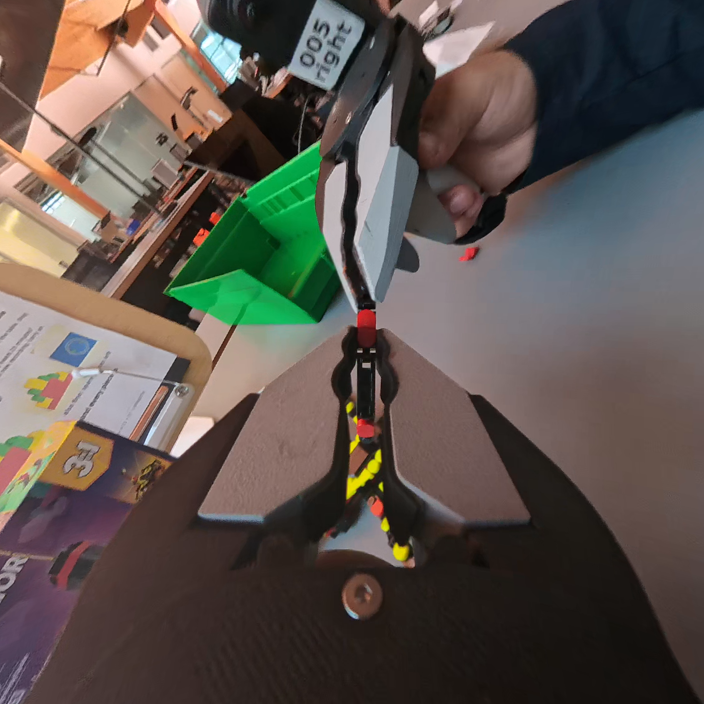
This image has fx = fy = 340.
From the viewpoint of this photo, the spider leg at (365, 388) is 14.5cm away.
Between pixel (275, 85) and the green bin at (265, 265), the object deeper in the scene is pixel (275, 85).
Pixel (322, 127) sits 87.7cm from the camera.
From the green bin at (265, 265) to pixel (662, 128) it is 54.1cm.
Seen from the camera, pixel (59, 581) lies at a depth of 20.2cm.
distance from the spider leg at (365, 388) to pixel (59, 581) is roughly 22.2cm
